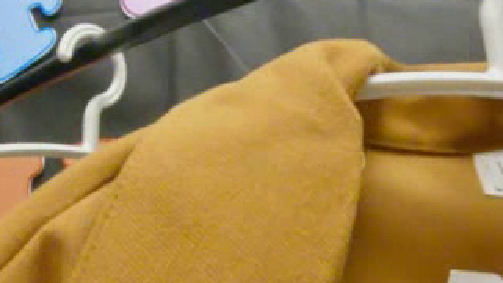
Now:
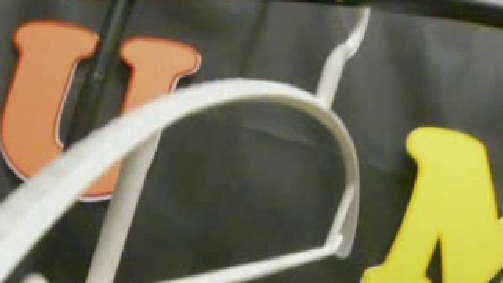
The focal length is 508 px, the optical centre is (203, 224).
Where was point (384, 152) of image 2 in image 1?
hidden
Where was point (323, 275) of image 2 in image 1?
out of view
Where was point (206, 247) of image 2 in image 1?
out of view
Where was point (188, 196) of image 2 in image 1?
hidden
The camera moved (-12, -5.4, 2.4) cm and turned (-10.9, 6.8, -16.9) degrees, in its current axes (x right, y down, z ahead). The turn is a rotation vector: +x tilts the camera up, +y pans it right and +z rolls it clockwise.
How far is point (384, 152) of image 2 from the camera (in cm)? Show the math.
In image 1: hidden, so can't triangulate
Depth by eye ≈ 64.1 cm
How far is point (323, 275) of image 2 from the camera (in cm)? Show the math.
In image 1: out of view, so can't triangulate
Depth by eye ≈ 67.3 cm
